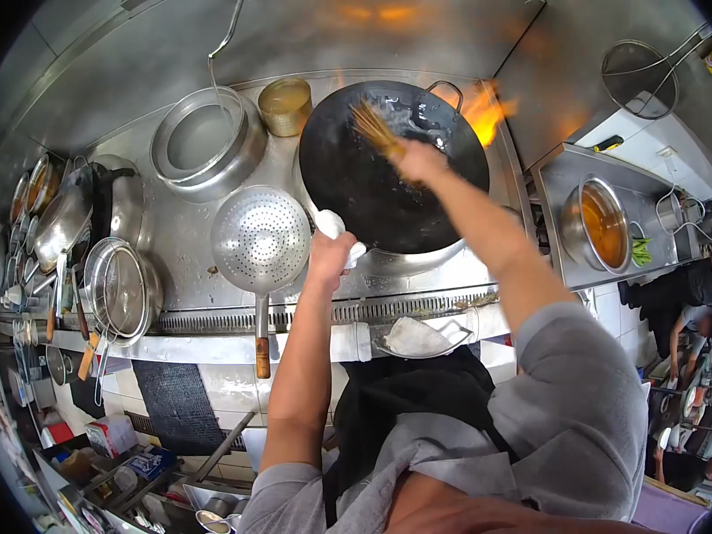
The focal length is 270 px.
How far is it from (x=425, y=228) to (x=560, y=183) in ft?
1.761

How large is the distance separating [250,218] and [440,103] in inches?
22.80

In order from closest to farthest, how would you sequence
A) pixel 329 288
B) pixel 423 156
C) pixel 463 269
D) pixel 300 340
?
1. pixel 300 340
2. pixel 329 288
3. pixel 423 156
4. pixel 463 269

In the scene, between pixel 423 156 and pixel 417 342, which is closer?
pixel 423 156

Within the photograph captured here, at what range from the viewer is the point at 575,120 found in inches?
19.70

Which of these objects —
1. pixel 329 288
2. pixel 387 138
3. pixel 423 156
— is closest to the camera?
pixel 329 288

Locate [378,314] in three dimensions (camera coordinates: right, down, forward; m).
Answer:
(0.060, 0.127, 0.727)

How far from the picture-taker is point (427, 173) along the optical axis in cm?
47.2

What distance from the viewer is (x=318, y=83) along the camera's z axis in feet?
2.580

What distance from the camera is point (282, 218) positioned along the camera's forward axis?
26.07 inches

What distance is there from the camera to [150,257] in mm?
714

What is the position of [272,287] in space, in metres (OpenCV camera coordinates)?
(-0.202, 0.049, 0.637)

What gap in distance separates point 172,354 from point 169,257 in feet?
0.980

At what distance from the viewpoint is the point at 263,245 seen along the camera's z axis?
2.213 feet

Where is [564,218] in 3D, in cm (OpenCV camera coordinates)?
(58.0, -13.8, 59.2)

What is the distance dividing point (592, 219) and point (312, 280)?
798mm

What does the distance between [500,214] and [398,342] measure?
36.2cm

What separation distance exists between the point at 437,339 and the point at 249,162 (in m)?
0.696

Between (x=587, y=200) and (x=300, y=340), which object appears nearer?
(x=300, y=340)

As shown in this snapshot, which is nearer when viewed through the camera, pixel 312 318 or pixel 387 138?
pixel 312 318

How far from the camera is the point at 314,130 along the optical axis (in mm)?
548

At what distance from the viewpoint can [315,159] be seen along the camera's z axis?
55.5cm

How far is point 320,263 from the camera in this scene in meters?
0.427
